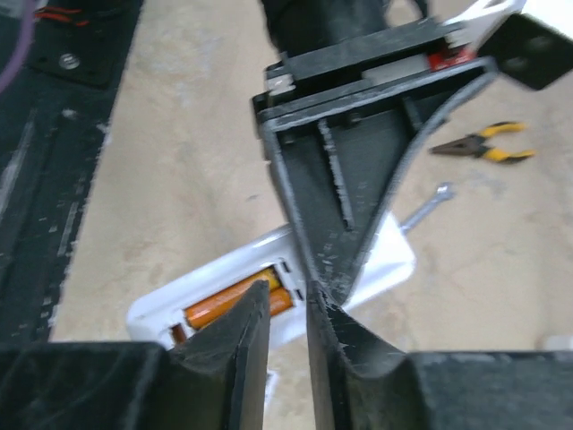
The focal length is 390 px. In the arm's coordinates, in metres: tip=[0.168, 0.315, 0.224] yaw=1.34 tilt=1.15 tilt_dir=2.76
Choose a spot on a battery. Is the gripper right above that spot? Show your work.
Battery: pixel (200, 311)
Going straight down, the gripper lands at: (213, 320)
Offset right in the picture ≈ -0.028 m
Offset up in the picture ≈ -0.006 m (measured in the arm's xy plane; from this camera angle, the point appears above the landing spot)
Picture right, in the arm's axes = (cos(yaw), sin(yaw)) = (cos(1.34), sin(1.34)) = (0.229, 0.973)
Picture up, in the arm's axes = (-sin(yaw), cos(yaw)) = (-0.973, 0.229)
Move = offset right * picture right + offset up * picture up = -0.028 * (0.229, 0.973) + (-0.006) * (-0.973, 0.229) = (-0.001, -0.029) m
Goal = tip + move = (0.168, 0.315) + (-0.001, -0.029) = (0.167, 0.286) m
Length of the move = sqrt((-0.001)^2 + (-0.029)^2) = 0.029 m
Lined up (within 0.02 m)? 0.029 >= 0.02, so no
